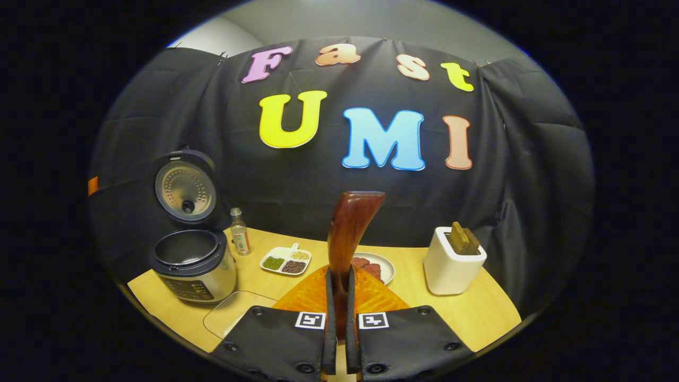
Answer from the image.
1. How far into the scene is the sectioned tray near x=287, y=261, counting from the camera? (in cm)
The sectioned tray near x=287, y=261 has a depth from the camera of 52 cm.
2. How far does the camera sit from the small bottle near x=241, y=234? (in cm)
The depth of the small bottle near x=241, y=234 is 50 cm.
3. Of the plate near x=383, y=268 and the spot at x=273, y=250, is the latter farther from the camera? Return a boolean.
true
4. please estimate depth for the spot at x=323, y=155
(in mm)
Measured from the camera, the spot at x=323, y=155 is 732 mm away.
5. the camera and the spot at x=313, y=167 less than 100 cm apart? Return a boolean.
true
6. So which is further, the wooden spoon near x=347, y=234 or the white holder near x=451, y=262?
Given the wooden spoon near x=347, y=234 and the white holder near x=451, y=262, the farther one from the lens is the white holder.
